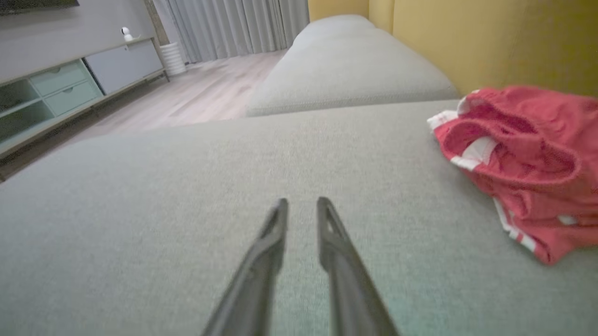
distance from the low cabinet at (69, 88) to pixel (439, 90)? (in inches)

Around 97.5 inches

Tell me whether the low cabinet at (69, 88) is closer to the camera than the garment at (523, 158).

No

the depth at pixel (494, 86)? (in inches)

Around 18.9 inches

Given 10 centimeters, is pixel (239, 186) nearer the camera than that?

No

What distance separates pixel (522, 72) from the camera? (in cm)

Around 43.5 centimeters

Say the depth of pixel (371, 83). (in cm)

Around 55.9 centimeters

